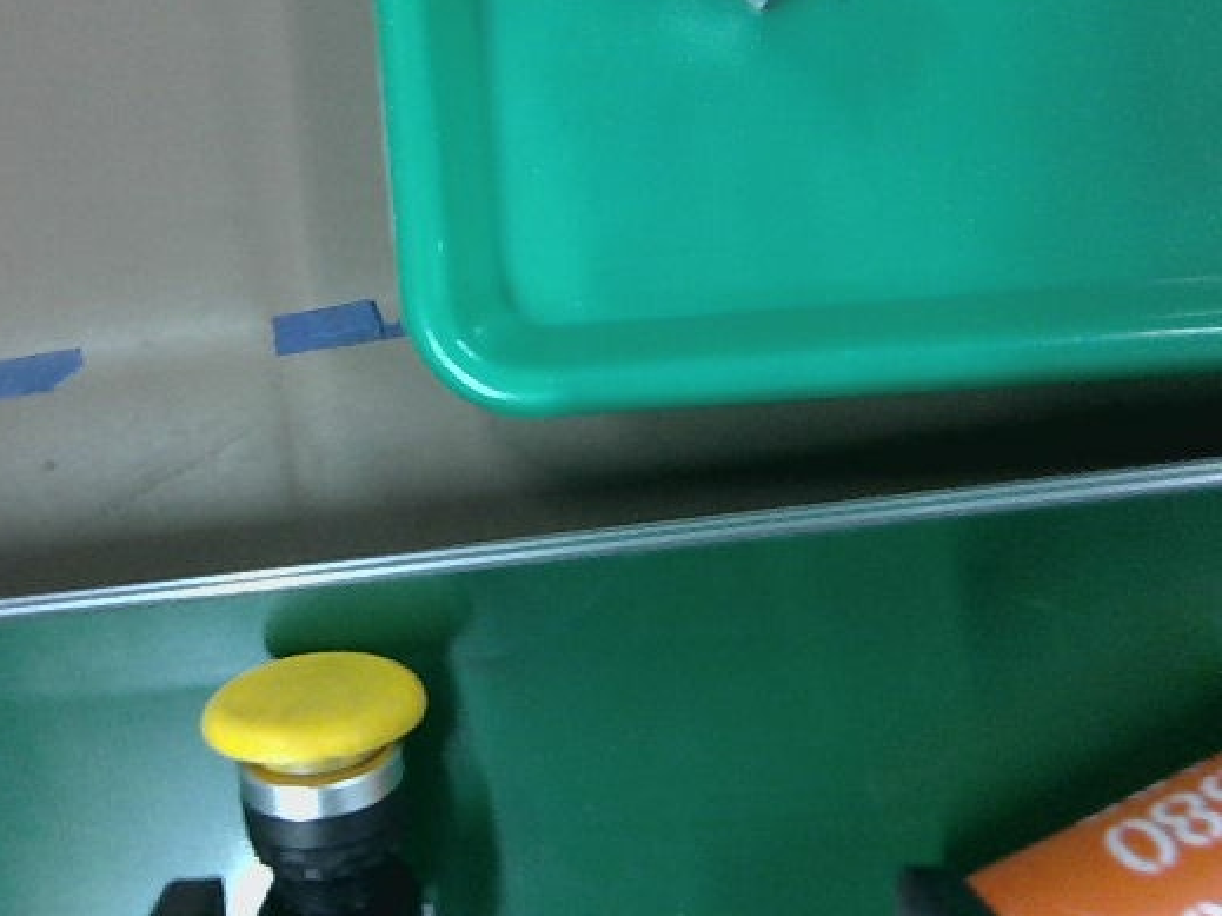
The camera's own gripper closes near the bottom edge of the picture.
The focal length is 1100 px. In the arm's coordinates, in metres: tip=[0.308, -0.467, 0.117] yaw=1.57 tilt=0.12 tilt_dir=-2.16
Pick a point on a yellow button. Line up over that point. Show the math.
Yellow button: pixel (304, 712)
Spot straight below the gripper: (562, 789)
Offset right in the picture ≈ -0.045 m
Offset up in the picture ≈ 0.020 m
Picture right, in the arm's axes = (cos(yaw), sin(yaw)) = (cos(1.57), sin(1.57)) = (0.001, 1.000)
Picture up, in the arm's axes = (-sin(yaw), cos(yaw)) = (-1.000, 0.001)
Move = offset right × picture right + offset up × picture up = -0.045 × (0.001, 1.000) + 0.020 × (-1.000, 0.001) = (-0.020, -0.045) m
New position = tip + move = (0.308, -0.467) + (-0.020, -0.045) = (0.288, -0.512) m
Distance to move = √((-0.020)² + (-0.045)²) = 0.049 m
Lined up before the move (within 0.02 m)? 0.049 ≥ 0.02, so no
